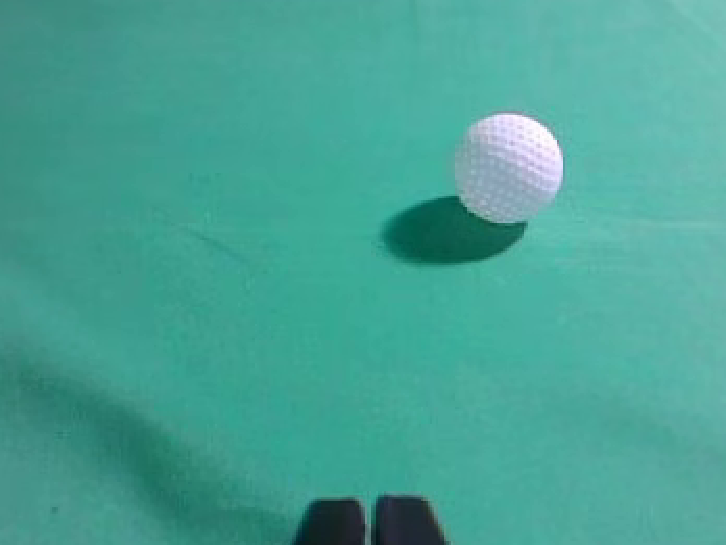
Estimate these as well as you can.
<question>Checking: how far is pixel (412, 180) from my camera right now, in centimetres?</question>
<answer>About 37.7 centimetres from the camera.</answer>
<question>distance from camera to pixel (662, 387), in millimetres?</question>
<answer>It's 305 millimetres away.</answer>
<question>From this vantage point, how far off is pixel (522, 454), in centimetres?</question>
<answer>28.7 centimetres or so.</answer>
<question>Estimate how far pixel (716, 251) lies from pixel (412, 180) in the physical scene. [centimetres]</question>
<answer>Straight line: 10.9 centimetres.</answer>
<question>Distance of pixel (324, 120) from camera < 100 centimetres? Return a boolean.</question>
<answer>True</answer>
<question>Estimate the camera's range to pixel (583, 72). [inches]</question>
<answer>Approximately 17.1 inches.</answer>
